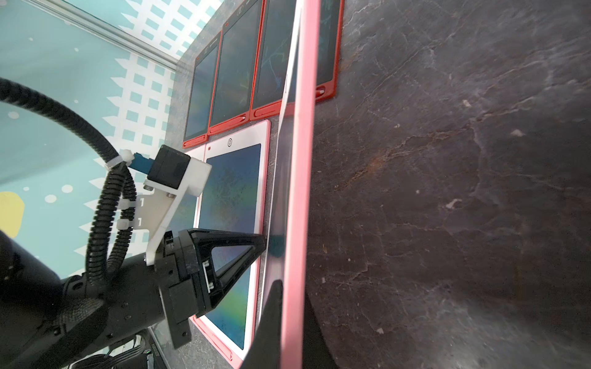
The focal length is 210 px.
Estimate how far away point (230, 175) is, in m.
0.323
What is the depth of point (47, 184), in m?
0.538
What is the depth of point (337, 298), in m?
0.171
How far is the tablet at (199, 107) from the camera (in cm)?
46.1
